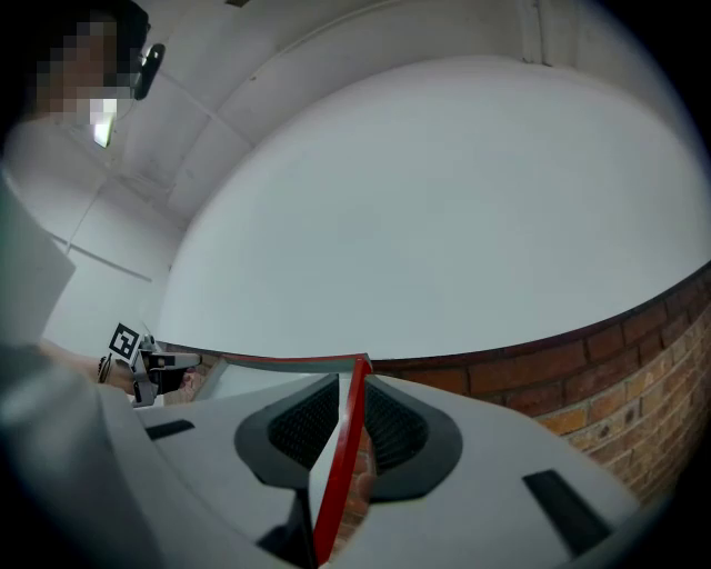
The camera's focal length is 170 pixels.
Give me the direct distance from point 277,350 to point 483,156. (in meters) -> around 0.451 meters
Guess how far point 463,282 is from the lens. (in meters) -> around 0.160 meters
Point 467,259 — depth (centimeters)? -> around 16.5 centimeters
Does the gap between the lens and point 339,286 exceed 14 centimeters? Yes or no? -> yes
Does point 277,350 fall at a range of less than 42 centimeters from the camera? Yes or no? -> yes
